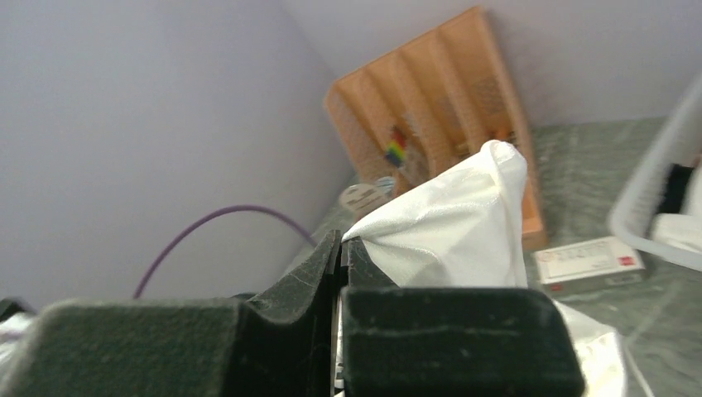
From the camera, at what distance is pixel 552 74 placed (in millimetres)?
642

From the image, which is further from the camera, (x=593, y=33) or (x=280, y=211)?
(x=280, y=211)

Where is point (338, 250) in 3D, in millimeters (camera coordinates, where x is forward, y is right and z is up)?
(120, -6, -18)

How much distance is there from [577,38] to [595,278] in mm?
384

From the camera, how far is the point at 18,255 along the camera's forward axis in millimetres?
586

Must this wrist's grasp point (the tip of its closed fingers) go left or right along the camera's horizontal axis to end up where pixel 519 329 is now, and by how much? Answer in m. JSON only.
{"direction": "right", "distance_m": 0.020}

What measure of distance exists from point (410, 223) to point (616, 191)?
54.4 cm

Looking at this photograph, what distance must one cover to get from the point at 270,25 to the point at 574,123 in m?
0.705

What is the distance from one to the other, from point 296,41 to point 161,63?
33.3cm

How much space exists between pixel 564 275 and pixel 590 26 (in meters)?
0.387

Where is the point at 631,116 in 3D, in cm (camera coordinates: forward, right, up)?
(61.5, 47.4, 14.0)

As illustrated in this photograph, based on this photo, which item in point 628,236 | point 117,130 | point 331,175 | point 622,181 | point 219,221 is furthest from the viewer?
point 331,175

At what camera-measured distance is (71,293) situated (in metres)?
0.635

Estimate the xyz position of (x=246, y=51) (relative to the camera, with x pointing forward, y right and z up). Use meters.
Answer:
(0.827, -0.257, 0.336)

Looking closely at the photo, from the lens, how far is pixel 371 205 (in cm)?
69.3

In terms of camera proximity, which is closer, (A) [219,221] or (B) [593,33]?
(B) [593,33]

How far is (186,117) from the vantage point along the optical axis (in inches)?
29.48

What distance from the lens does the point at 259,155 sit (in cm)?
85.6

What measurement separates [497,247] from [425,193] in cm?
3.8

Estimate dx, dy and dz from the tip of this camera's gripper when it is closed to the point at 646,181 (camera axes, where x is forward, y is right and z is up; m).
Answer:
(0.266, 0.343, 0.037)

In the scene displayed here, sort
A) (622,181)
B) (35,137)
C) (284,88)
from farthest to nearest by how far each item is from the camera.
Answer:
(284,88)
(35,137)
(622,181)

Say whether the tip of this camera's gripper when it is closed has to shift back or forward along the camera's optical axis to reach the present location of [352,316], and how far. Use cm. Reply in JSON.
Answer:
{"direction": "back", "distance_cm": 11.7}

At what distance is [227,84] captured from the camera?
802 millimetres

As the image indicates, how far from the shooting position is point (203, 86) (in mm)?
768

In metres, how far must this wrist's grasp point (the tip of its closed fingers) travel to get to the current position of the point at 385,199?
0.543

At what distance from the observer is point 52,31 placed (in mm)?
599
